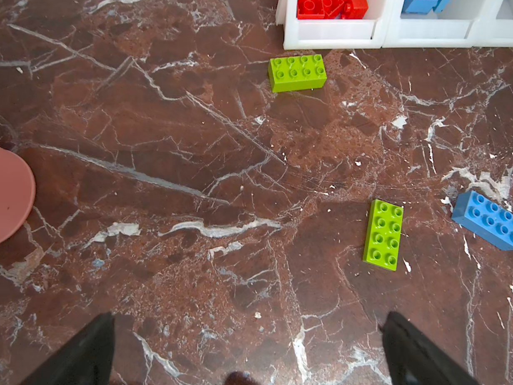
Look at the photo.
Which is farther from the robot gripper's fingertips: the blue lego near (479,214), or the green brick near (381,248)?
blue lego
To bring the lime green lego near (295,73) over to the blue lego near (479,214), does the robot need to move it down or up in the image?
down
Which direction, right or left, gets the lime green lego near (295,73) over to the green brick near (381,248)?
right
